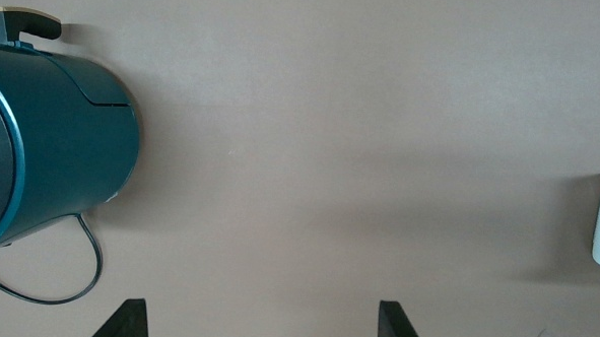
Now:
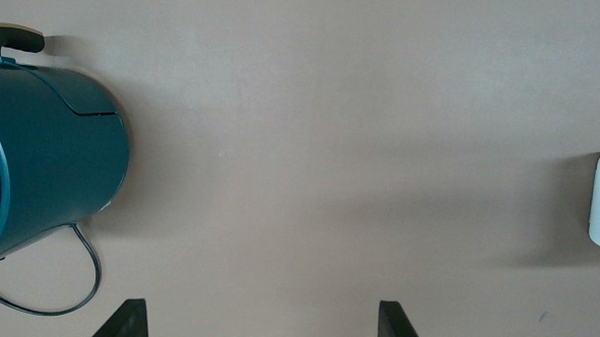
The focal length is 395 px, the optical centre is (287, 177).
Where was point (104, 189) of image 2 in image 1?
[112, 180]
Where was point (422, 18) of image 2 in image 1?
[440, 30]
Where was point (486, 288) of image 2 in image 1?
[487, 302]
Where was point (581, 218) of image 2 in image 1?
[585, 238]
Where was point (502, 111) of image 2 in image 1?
[513, 126]
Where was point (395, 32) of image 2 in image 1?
[412, 42]
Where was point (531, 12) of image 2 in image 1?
[548, 30]
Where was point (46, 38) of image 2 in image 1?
[63, 25]
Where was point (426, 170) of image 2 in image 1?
[435, 180]
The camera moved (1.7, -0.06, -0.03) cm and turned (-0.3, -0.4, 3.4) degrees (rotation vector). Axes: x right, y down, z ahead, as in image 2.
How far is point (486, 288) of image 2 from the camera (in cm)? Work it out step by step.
Match in image 1: (487, 302)
Lens distortion: small
Corrected for the turn = (487, 302) rotated by (0.3, 0.4, -3.4) degrees = (497, 288)
Parallax in x = 497 − 486 = 11 px
Pixels from centre = 497 − 287 = 210 px
Depth = (focal length × move right − pixels from centre × move ahead) ÷ parallax = (395 × 1.7 − 210 × (-0.03)) ÷ 11 = (671.5 − (-6.3)) ÷ 11 = 677.8 ÷ 11 = 61.6 cm
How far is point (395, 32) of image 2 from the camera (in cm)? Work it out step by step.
Match in image 1: (412, 42)
Lens distortion: small
Corrected for the turn = (412, 42) rotated by (0.3, 0.4, -3.4) degrees = (407, 32)
Parallax in x = 407 − 395 = 12 px
Pixels from centre = 407 − 287 = 120 px
Depth = (focal length × move right − pixels from centre × move ahead) ÷ parallax = (395 × 1.7 − 120 × (-0.03)) ÷ 12 = (671.5 − (-3.6)) ÷ 12 = 675.1 ÷ 12 = 56.3 cm
